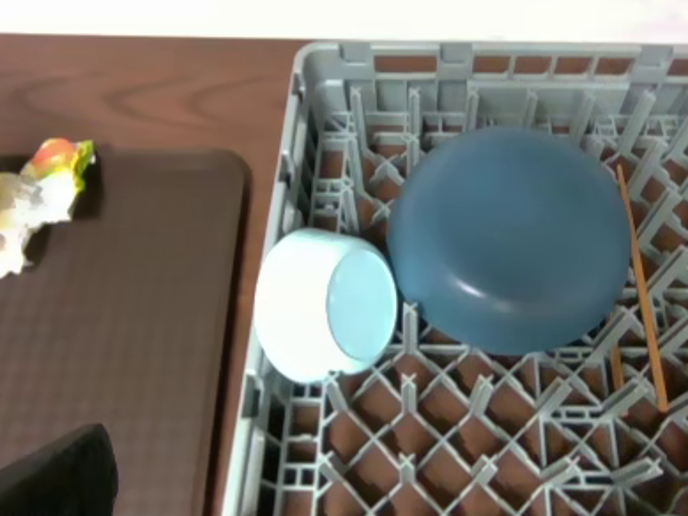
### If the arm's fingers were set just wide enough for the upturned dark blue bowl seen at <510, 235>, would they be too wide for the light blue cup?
Yes.

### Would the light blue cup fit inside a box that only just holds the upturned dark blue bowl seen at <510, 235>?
Yes.

